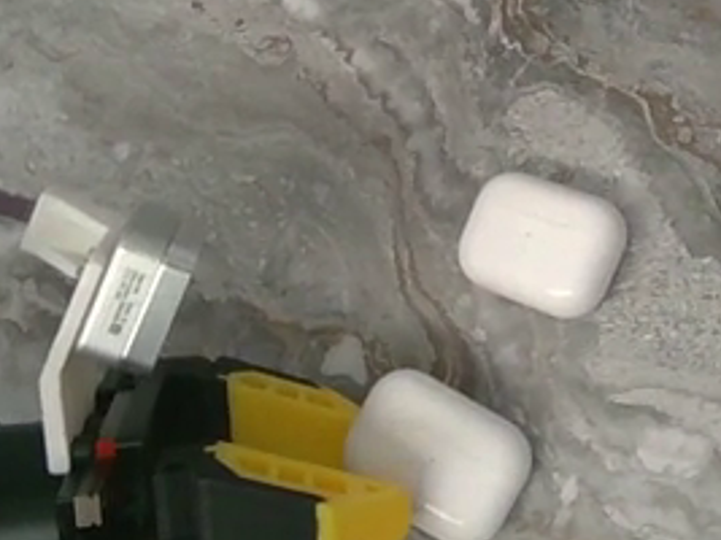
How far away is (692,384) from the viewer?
344 millimetres

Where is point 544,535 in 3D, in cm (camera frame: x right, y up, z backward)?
(6.1, -8.7, -35.8)

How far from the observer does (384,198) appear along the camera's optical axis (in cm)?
43.4

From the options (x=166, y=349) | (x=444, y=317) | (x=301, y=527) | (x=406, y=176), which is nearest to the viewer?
(x=301, y=527)

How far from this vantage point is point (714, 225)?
35.4 centimetres

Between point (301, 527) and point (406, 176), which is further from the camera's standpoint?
point (406, 176)

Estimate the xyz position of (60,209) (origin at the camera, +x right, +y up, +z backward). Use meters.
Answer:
(-0.092, 0.020, -0.338)

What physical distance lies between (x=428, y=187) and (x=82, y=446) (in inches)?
6.66

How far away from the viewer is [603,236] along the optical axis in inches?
14.00

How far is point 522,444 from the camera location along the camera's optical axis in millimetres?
357

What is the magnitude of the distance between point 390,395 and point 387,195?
0.093 m

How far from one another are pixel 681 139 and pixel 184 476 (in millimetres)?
203

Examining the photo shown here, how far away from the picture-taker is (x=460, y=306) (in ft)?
1.311

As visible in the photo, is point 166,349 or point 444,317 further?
point 166,349

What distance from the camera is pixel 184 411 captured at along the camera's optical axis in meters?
0.359

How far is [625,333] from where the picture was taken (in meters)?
0.362

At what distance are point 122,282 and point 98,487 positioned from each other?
0.186ft

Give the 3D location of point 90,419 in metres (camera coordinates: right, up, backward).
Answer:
(-0.078, -0.043, -0.329)

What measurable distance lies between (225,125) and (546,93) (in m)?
0.162

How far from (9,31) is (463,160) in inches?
12.64

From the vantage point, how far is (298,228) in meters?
0.453

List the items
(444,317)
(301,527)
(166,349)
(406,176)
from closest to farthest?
(301,527) < (444,317) < (406,176) < (166,349)
